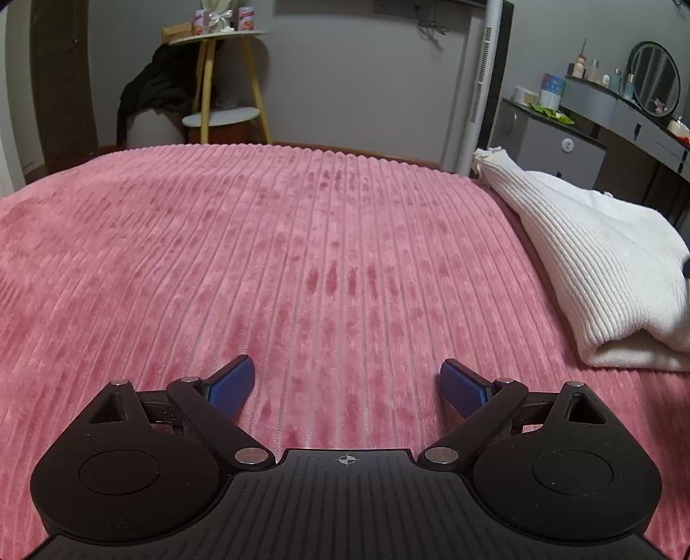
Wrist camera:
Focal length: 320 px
the point at <357, 381> camera depth	147 mm
the point at <442, 359> camera range	159 mm
distance from camera to the point at <452, 362>	137 mm
nearer of the point at <178, 291> and the point at <252, 140>	The point at <178, 291>
closer one (the point at <541, 128>, the point at <345, 31>)	The point at <541, 128>
